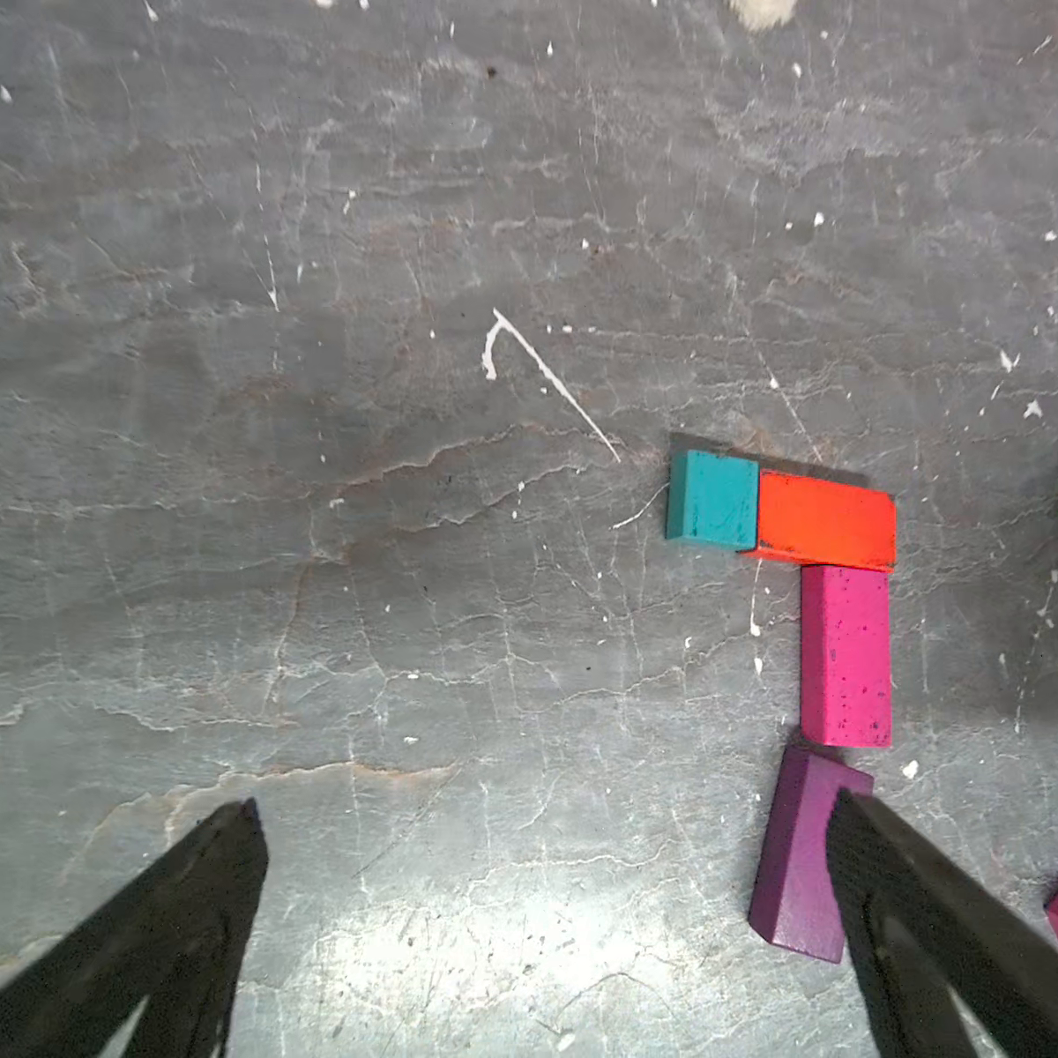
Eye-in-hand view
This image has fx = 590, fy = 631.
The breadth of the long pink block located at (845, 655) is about 33 mm.
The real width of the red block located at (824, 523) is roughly 30 mm.
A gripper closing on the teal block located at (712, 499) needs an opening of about 33 mm.
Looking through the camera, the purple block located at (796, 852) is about 205 mm away.
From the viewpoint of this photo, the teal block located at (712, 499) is 214 mm away.
